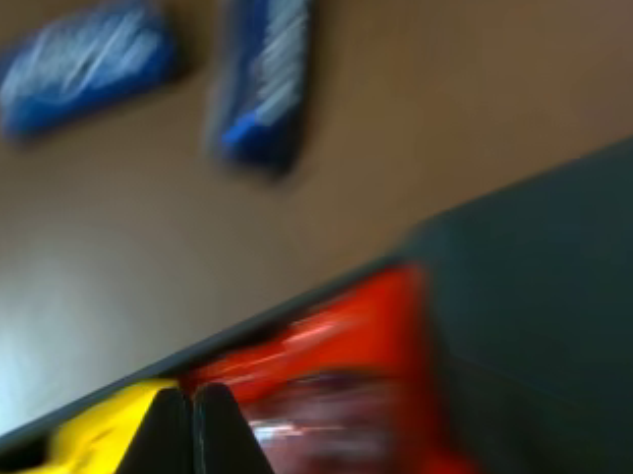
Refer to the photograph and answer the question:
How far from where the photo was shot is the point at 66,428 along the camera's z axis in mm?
197

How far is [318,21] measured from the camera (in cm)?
29.7

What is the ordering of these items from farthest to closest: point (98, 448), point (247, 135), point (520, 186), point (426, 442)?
1. point (520, 186)
2. point (247, 135)
3. point (426, 442)
4. point (98, 448)

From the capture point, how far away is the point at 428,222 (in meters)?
0.28

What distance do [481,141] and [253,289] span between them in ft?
0.37

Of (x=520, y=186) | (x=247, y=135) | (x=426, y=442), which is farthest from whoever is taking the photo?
(x=520, y=186)

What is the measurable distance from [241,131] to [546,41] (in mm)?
138

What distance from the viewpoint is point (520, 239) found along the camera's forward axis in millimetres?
274

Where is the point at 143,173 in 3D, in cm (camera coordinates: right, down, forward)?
(-7.5, -2.7, 27.9)

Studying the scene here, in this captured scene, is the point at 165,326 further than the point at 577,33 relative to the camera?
No

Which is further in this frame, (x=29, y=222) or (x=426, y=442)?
(x=29, y=222)

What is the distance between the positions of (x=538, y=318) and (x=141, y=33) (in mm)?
193

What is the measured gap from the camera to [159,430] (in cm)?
7.9

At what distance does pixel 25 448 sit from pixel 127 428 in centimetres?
4.6

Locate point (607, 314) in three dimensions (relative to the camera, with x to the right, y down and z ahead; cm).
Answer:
(10.5, 2.8, 27.1)

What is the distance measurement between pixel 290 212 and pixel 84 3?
142 mm

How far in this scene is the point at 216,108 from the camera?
0.889ft

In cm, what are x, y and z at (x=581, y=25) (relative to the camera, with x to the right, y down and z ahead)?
(11.0, -9.0, 30.1)

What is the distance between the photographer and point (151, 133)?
0.928ft

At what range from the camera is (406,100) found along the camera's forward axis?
29.0 centimetres

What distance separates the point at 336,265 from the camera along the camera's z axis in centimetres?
27.4

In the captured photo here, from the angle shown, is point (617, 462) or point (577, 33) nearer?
point (617, 462)

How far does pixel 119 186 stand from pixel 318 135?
0.291 ft
